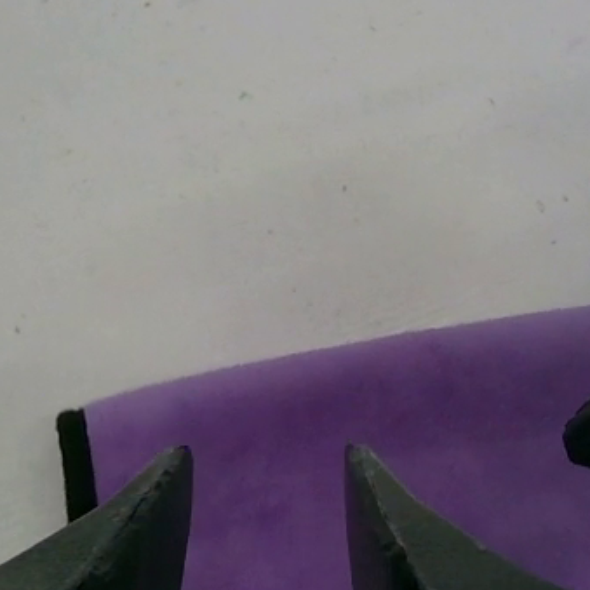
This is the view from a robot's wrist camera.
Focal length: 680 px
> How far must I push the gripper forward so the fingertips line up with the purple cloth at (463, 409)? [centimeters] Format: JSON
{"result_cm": 8.9}
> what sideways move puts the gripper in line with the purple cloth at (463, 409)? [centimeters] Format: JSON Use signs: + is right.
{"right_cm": 7.5}
